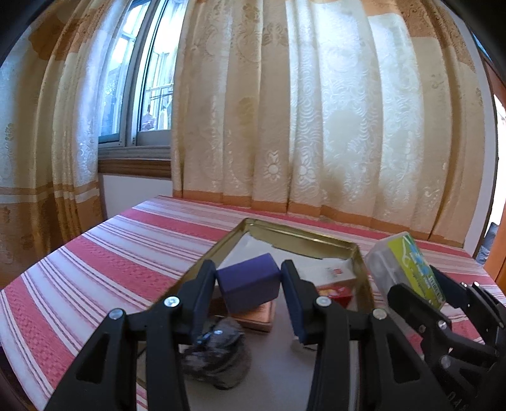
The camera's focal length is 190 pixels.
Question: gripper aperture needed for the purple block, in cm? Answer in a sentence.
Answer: From the image, the width of the purple block is estimated at 3.7cm.

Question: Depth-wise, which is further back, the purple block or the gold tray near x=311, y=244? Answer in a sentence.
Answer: Measured from the camera, the farther of the purple block and the gold tray near x=311, y=244 is the gold tray.

